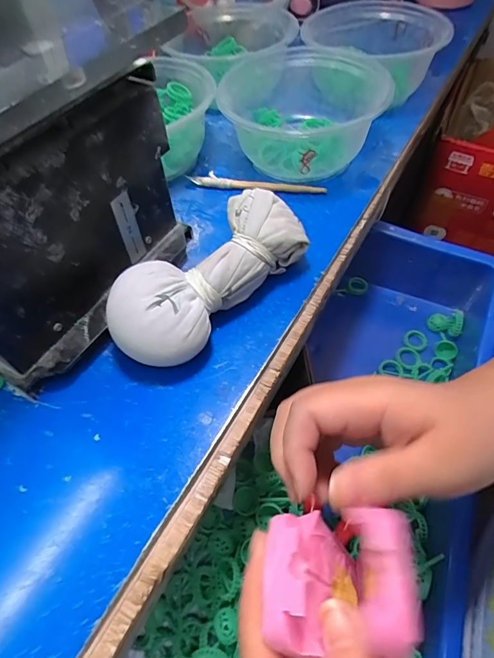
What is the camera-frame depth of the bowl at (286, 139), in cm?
34.4
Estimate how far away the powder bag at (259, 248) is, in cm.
25.6
